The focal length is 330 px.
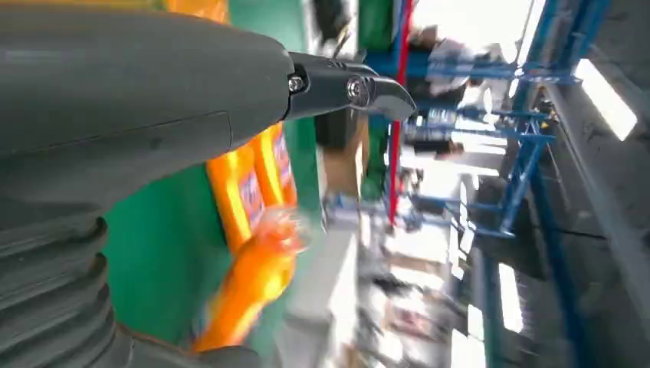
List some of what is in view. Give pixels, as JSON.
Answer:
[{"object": "held bottle", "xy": [250, 288]}]

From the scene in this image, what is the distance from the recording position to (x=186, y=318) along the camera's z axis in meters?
0.515

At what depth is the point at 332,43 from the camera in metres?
0.889

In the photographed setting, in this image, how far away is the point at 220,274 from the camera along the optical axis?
1.940 feet
